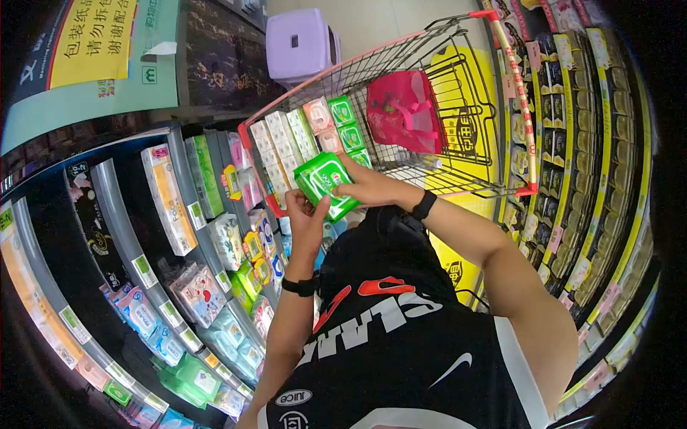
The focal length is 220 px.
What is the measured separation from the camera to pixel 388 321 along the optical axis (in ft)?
0.84

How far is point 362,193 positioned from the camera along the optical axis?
367 millimetres

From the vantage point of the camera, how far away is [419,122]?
668mm

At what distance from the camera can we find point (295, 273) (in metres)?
0.39

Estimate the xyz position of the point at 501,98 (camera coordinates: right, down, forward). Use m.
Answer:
(1.020, -0.640, 0.911)

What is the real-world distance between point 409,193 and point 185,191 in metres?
0.57

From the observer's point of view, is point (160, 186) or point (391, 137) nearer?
point (160, 186)

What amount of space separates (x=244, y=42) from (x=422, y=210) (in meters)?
0.94

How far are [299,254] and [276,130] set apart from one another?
1.471 ft

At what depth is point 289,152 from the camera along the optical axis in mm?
695

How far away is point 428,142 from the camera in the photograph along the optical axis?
2.198ft

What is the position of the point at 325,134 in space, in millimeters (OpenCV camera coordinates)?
(-27, -276, 823)

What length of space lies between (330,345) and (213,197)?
68.6cm

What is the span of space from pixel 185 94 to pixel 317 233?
1.641 feet

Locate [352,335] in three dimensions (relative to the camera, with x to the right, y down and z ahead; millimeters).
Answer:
(29, 177, 259)

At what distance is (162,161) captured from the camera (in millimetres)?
443

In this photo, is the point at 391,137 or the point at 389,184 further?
the point at 391,137

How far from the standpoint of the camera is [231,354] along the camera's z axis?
23.35 inches

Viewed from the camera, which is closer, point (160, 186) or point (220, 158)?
point (160, 186)

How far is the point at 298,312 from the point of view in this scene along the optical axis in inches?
15.35

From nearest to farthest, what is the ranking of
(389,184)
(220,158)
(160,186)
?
(389,184) < (160,186) < (220,158)

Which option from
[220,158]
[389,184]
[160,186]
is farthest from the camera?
[220,158]

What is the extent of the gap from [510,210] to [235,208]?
1483 mm
